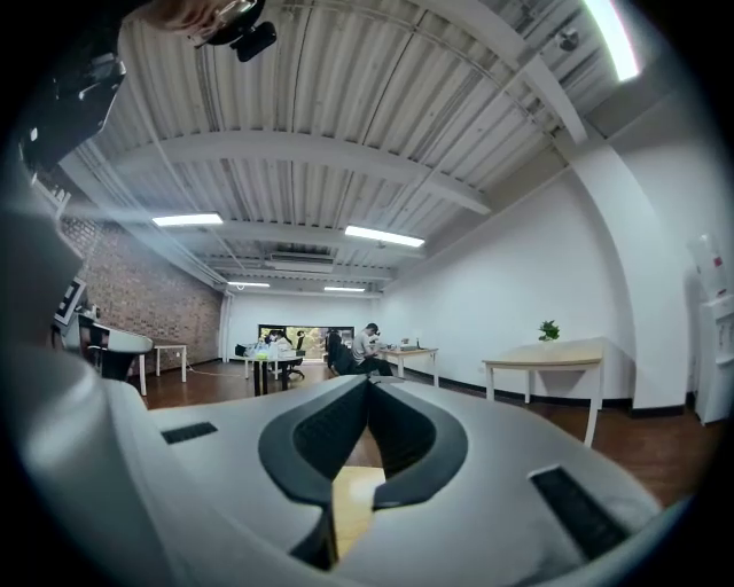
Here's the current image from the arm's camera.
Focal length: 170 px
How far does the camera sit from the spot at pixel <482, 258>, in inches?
93.0in.

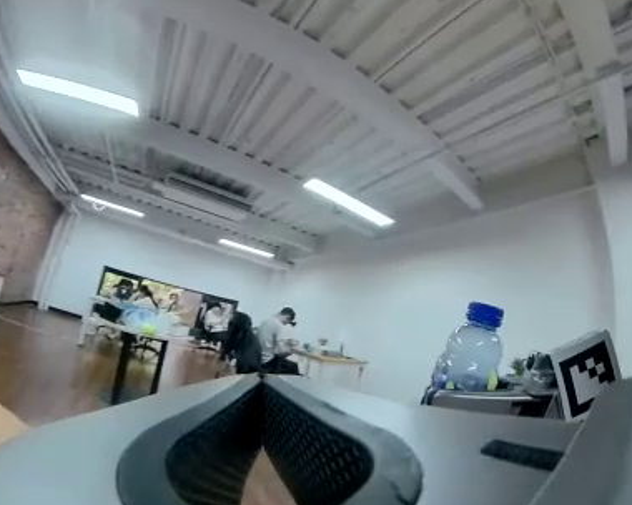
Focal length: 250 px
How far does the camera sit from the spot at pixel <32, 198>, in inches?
99.1in.

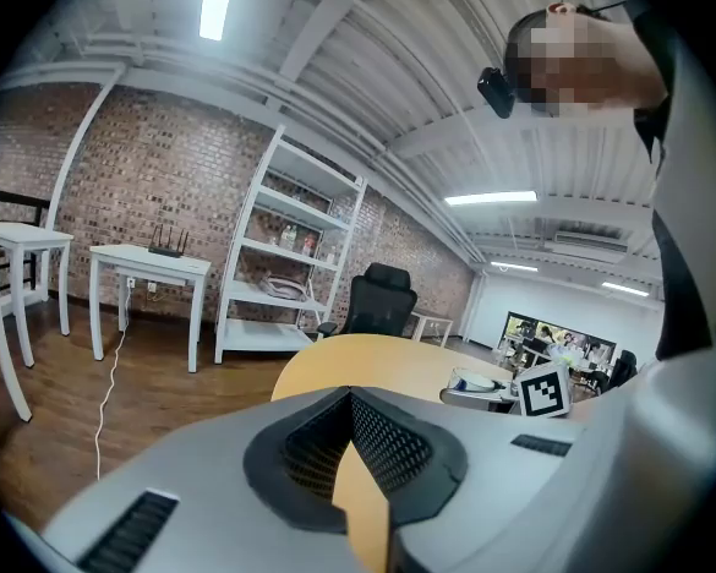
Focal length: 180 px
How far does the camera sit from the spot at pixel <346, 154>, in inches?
85.5in.

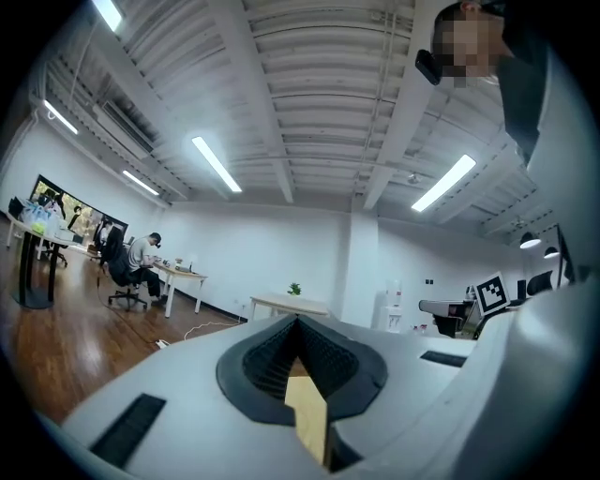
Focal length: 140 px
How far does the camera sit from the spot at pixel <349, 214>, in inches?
112.1in.

